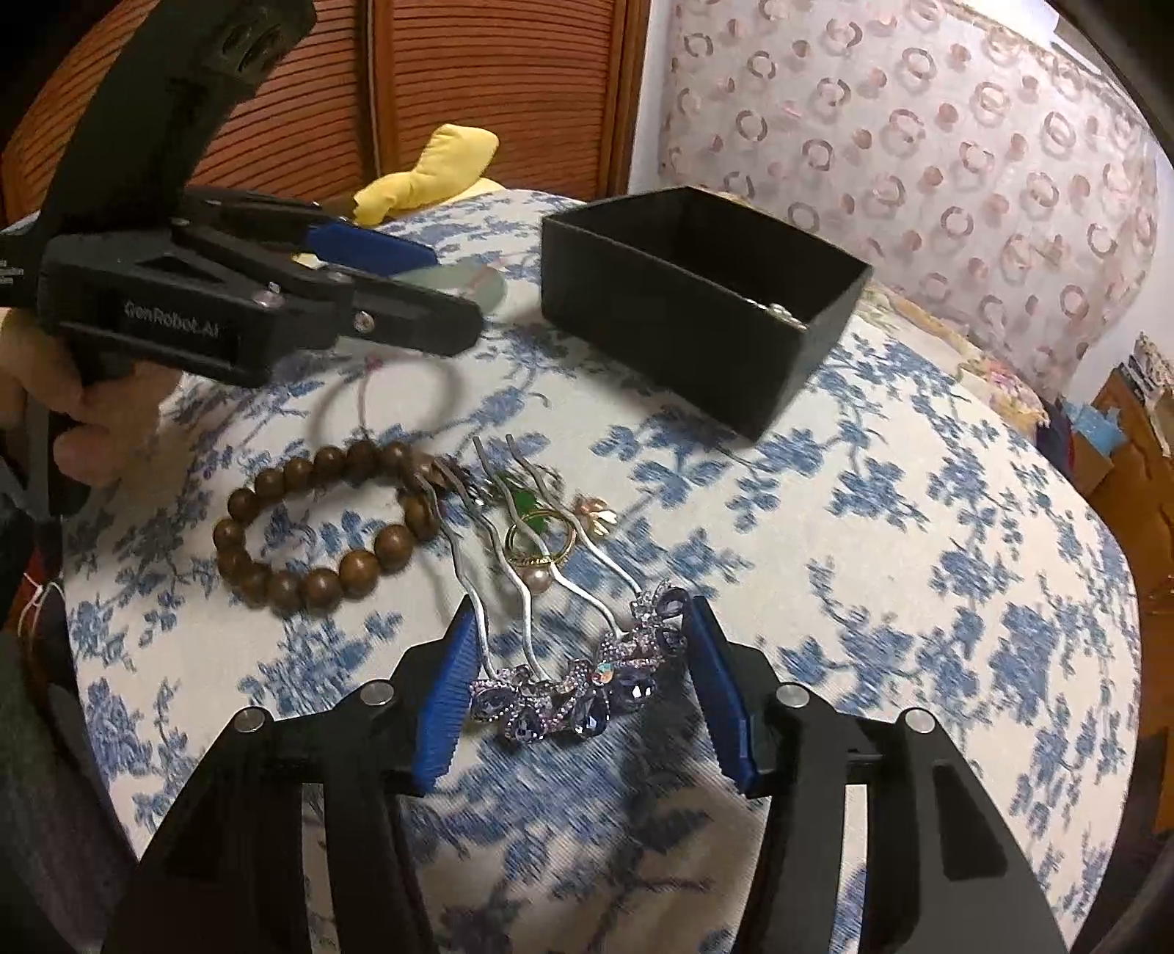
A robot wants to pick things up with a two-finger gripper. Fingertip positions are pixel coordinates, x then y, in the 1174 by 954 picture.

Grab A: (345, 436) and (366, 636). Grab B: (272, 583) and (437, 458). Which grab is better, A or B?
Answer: A

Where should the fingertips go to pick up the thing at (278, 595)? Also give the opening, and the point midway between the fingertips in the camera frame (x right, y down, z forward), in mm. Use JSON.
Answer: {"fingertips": [[332, 443], [342, 638]], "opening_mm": 84, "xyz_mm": [-87, 11, 139]}

